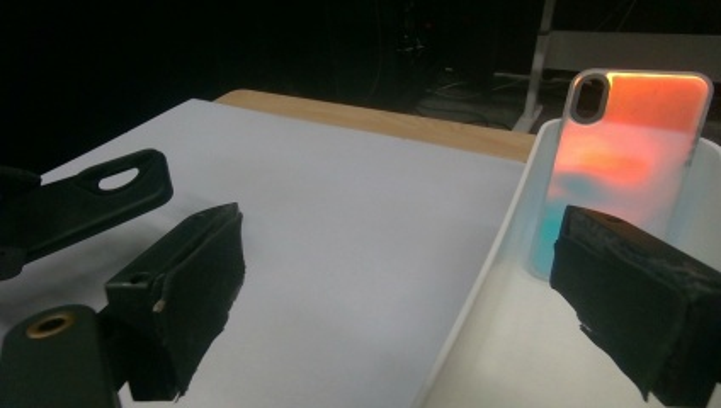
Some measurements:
The camera's distance to the point at <502, 391> comes out to 8.3 inches.
The camera's distance to the point at <451, 259> comes out to 11.6 inches.
The camera's distance to the tray at <483, 281> comes out to 6.4 inches.
The camera's distance to the table at <356, 221> comes out to 13.4 inches.
